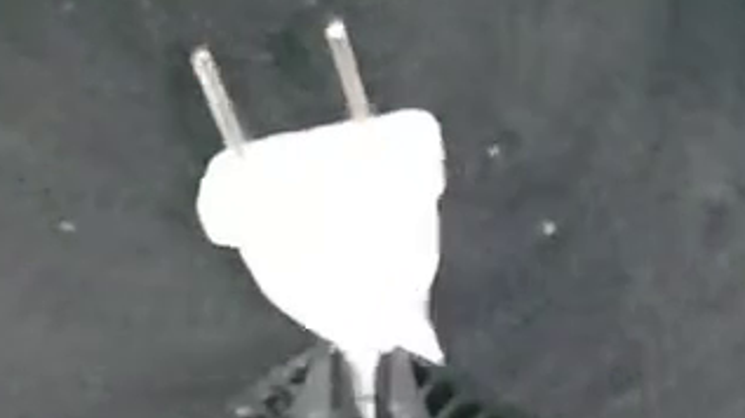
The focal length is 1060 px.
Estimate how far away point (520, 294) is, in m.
0.124
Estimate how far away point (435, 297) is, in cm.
12.3
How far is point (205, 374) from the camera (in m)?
0.124
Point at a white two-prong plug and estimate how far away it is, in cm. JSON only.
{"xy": [327, 207], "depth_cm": 10.9}
